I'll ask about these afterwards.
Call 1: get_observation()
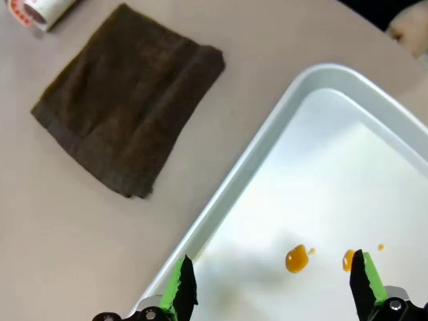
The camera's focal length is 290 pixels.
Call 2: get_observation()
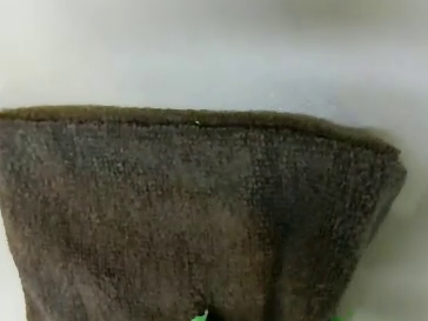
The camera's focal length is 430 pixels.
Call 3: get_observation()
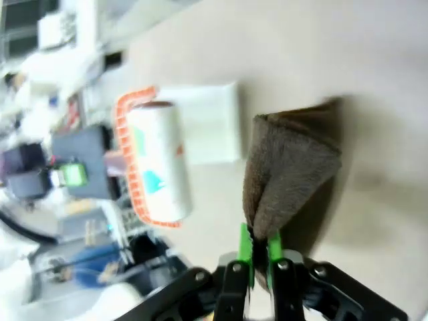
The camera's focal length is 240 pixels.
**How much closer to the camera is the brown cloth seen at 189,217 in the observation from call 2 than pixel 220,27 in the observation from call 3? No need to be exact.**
156 mm

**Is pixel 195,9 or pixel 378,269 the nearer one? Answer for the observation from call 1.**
Pixel 378,269

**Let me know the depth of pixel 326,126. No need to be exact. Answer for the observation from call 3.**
201 mm

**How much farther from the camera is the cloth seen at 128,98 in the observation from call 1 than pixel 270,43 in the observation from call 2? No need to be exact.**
131 mm

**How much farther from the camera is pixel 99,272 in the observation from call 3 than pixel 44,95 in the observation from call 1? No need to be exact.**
1844 mm

